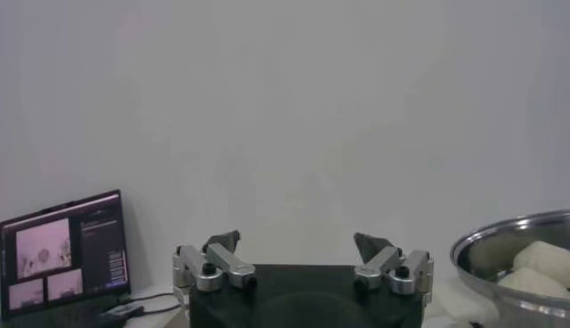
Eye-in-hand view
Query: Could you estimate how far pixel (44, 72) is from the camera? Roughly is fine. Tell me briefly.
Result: Pixel (44, 72) has a depth from the camera of 0.78 m.
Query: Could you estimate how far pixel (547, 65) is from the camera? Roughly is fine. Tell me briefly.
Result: Pixel (547, 65) has a depth from the camera of 0.59 m.
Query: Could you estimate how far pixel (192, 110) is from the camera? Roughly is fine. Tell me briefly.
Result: Pixel (192, 110) has a depth from the camera of 0.72 m.
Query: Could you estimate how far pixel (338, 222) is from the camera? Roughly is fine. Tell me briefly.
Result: Pixel (338, 222) has a depth from the camera of 0.66 m.
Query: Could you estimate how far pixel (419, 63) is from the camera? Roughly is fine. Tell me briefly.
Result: Pixel (419, 63) has a depth from the camera of 0.64 m.
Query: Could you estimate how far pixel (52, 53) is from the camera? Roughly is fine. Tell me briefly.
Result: Pixel (52, 53) has a depth from the camera of 0.77 m.
